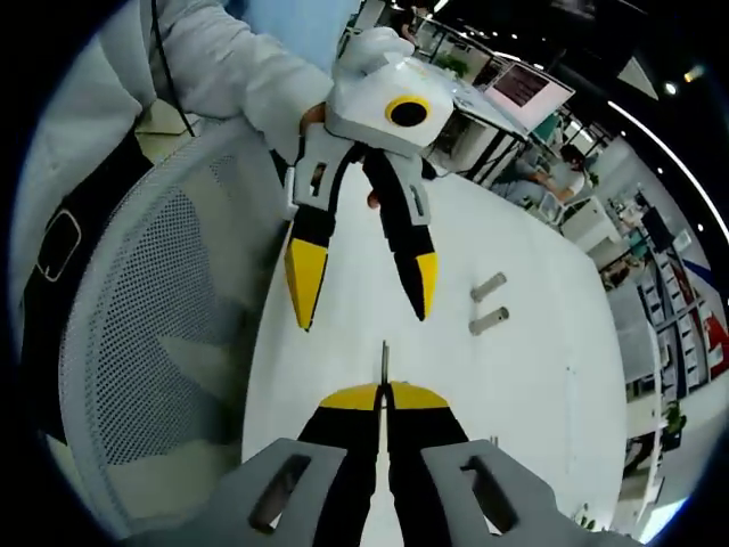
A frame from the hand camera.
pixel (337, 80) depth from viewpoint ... 11.9 cm
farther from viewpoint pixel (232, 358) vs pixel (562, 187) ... pixel (562, 187)
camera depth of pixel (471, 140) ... 180.4 cm
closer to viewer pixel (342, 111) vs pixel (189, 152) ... pixel (342, 111)
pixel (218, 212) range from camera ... 19.3 cm
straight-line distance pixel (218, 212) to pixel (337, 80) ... 16.4 cm
